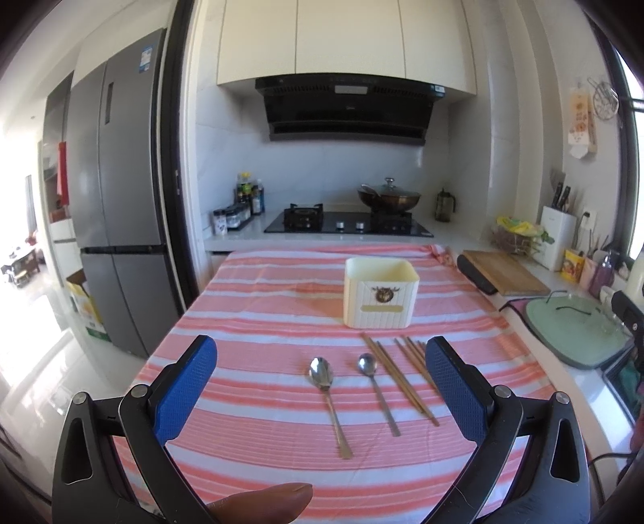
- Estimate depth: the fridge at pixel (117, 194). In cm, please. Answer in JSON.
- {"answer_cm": 85.1}
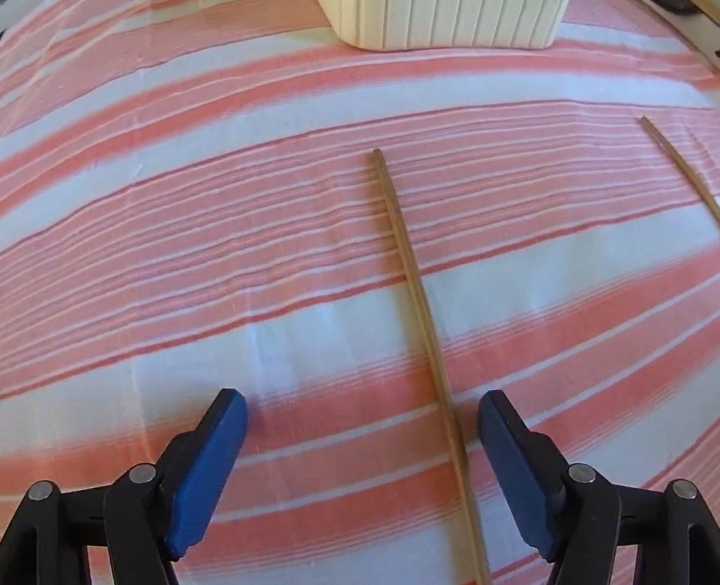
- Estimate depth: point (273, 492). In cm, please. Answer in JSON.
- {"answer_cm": 10.7}
